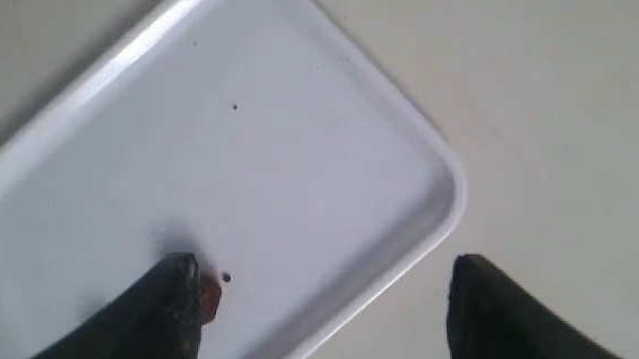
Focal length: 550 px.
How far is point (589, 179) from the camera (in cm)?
26.8
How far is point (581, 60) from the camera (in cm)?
27.8
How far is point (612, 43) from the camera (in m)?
0.277
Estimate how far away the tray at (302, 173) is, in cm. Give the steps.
True size ≈ 24.3 cm
Edge pixels: (31, 356), (366, 52)
Apparent size = √((366 - 31)² + (356 - 52)²) = 452 px
Distance from the camera = focal length × true size / apparent size = 550 × 24.3 / 452 = 29.6 cm
